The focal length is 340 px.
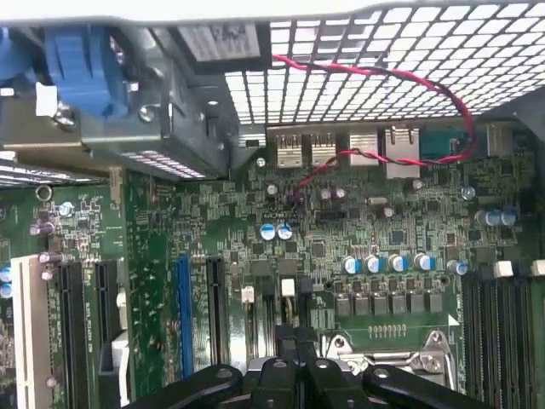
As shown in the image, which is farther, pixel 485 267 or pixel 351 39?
pixel 485 267

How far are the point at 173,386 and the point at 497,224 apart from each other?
0.188 m

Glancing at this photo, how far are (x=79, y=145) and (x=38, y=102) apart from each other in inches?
0.51

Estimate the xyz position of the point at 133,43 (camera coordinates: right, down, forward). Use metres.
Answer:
(-0.031, -0.037, 0.075)

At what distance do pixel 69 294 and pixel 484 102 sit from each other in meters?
0.223

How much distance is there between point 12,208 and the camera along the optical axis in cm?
18.9

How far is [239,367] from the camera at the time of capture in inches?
7.42

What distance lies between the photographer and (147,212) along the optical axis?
0.139 m

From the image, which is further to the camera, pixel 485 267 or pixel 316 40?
pixel 485 267

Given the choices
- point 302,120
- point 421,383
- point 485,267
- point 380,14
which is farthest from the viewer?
point 485,267

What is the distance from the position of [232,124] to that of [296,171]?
2.08 inches

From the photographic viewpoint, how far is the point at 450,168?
192mm

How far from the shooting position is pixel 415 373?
186mm

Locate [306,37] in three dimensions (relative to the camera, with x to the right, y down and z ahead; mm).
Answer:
(8, -39, 76)

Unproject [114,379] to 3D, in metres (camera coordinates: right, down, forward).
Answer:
(-0.057, 0.062, 0.122)

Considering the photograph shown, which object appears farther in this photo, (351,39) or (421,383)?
(421,383)

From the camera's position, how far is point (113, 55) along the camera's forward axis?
0.233 ft

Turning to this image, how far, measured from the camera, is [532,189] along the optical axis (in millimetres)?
191

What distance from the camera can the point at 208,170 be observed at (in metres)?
0.158

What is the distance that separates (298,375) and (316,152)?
105 millimetres

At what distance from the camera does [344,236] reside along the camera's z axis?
0.191 m

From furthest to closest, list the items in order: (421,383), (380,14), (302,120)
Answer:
(302,120) → (421,383) → (380,14)

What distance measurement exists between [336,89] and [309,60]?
25 mm
